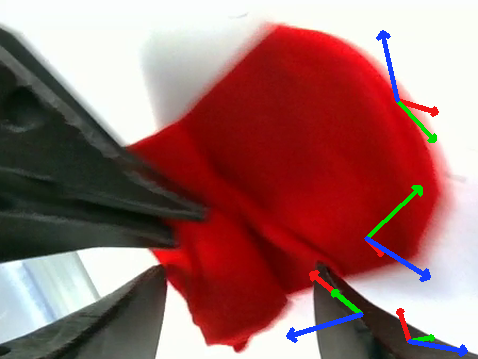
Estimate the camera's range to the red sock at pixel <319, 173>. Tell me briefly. The depth is 13cm.
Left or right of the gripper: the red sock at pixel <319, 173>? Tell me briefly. Right, I think.
